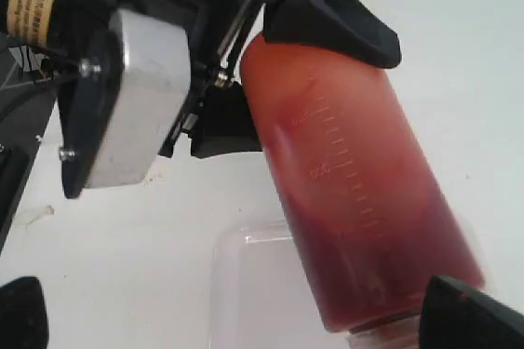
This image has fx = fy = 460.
1. Should the operator aim the camera further right or left to push the bottle near (373, 227) out of the frame sooner?
left
2. In the camera image, does the bottle near (373, 227) fail to be on the gripper's left?
yes
